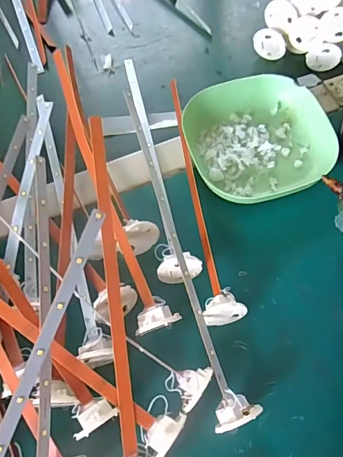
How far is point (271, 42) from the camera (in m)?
0.474
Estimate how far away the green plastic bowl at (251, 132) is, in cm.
41.3
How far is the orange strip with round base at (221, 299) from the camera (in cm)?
38.9
